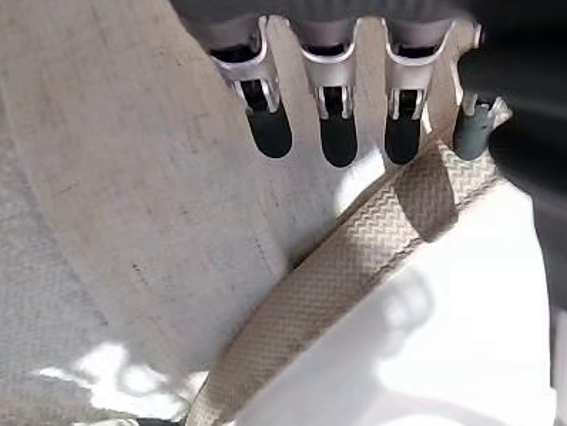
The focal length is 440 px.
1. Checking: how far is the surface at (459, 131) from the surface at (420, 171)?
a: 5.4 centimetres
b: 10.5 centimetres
a: 5.4 centimetres
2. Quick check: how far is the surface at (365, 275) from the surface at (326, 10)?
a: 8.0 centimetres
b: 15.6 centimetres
b: 15.6 centimetres
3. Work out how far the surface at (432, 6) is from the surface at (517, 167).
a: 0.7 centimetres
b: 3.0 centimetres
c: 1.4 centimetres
b: 3.0 centimetres
